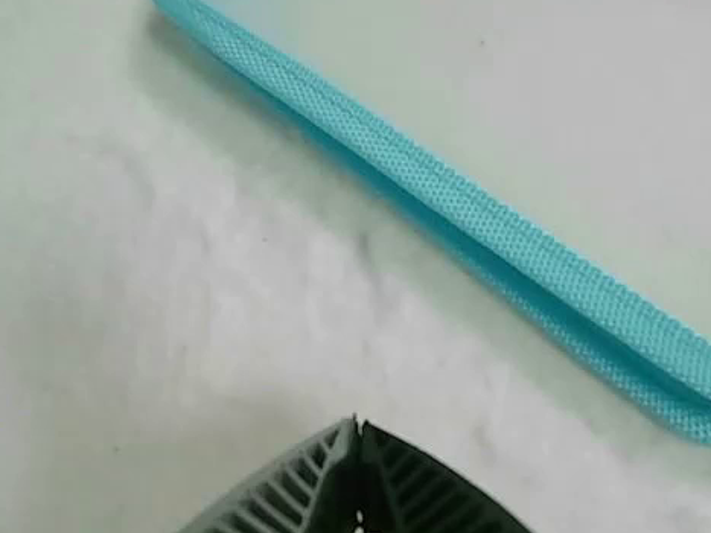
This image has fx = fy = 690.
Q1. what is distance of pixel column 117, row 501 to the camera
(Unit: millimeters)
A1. 161

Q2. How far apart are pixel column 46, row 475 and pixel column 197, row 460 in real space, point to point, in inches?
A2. 1.4

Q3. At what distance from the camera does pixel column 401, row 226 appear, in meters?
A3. 0.178

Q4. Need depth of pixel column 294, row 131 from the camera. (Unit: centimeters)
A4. 19.4

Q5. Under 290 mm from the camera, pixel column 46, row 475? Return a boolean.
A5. true

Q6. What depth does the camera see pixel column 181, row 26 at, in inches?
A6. 7.9

